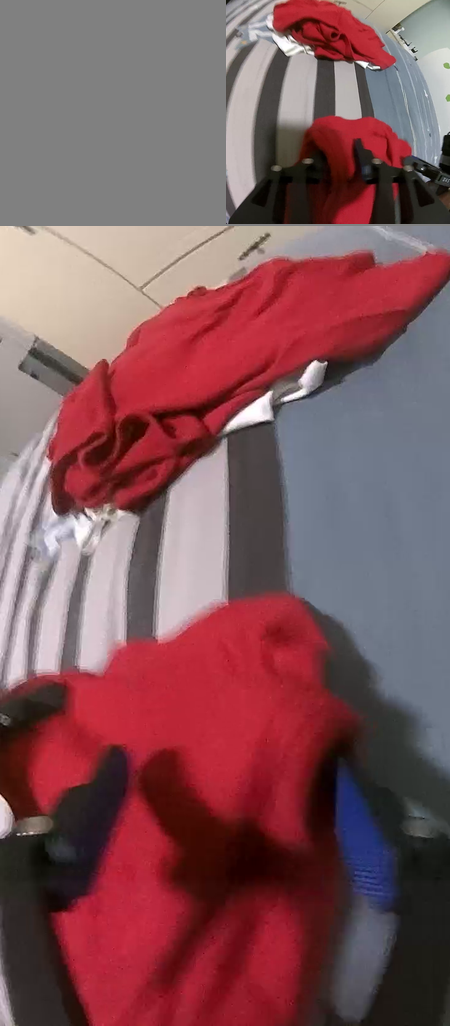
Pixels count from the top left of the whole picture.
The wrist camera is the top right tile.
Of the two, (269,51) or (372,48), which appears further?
(372,48)

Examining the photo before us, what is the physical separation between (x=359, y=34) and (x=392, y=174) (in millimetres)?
349

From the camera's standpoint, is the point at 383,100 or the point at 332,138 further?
the point at 383,100

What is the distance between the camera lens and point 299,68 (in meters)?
0.189

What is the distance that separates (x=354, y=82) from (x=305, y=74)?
0.115 metres

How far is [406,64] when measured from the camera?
0.562 meters

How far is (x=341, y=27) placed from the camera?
0.643 feet

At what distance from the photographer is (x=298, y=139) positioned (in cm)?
15.5

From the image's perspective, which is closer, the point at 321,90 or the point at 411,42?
the point at 321,90

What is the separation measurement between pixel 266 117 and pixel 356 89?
197mm

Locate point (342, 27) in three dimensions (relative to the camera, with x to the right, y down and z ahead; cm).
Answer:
(0.9, -20.7, 19.7)

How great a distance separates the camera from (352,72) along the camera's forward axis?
0.836 ft

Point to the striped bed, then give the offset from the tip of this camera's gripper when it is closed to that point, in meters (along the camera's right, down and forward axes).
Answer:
(297, 89), offset (-0.078, -0.075, 0.046)

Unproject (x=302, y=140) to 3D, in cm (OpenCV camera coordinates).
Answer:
(-5.7, 4.5, 15.7)

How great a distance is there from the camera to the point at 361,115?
229mm

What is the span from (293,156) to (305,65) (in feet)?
0.564

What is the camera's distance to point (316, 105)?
18.5 cm

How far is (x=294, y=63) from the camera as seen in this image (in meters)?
0.187
